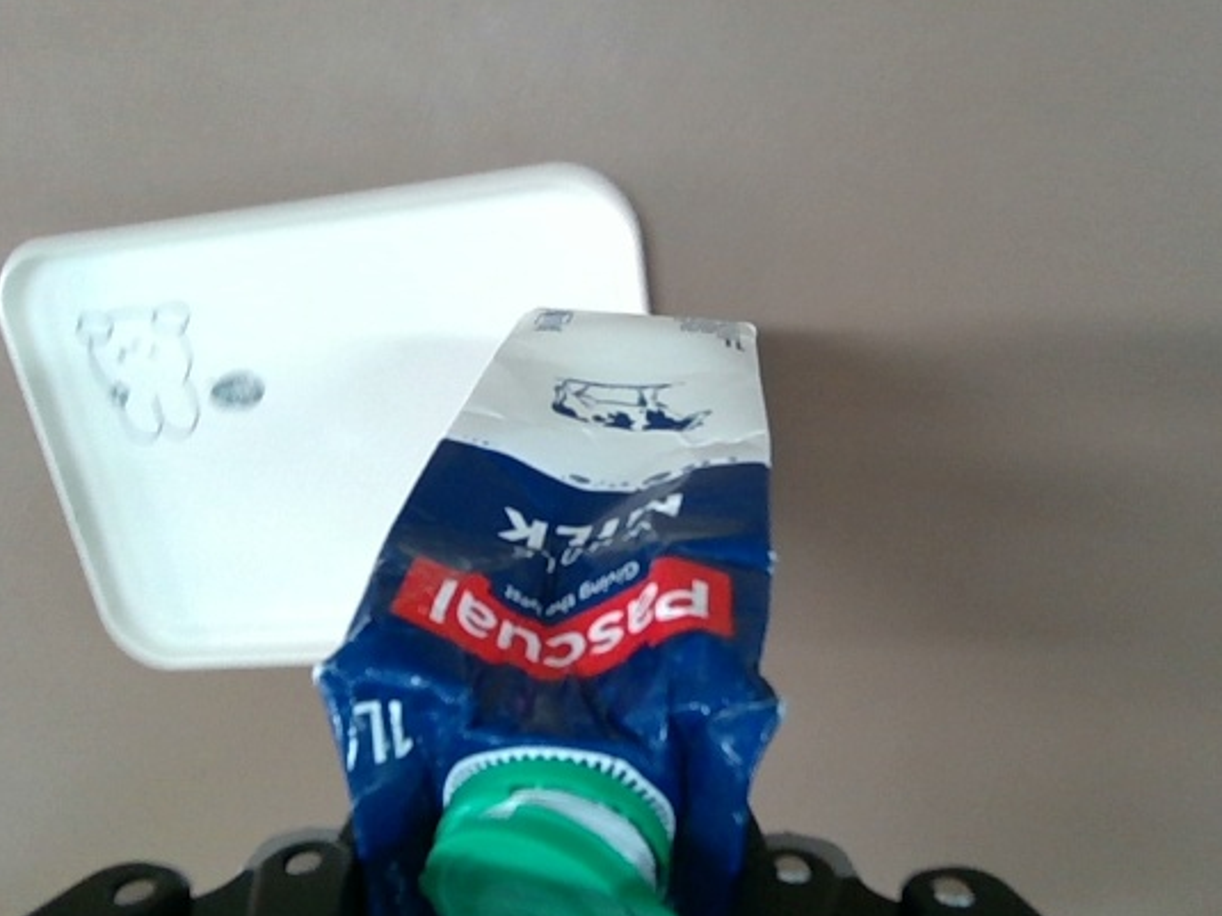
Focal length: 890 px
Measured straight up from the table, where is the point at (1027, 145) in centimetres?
It's 0 centimeters up.

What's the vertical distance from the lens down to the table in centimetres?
The camera is at 38 centimeters.

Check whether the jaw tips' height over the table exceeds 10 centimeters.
yes

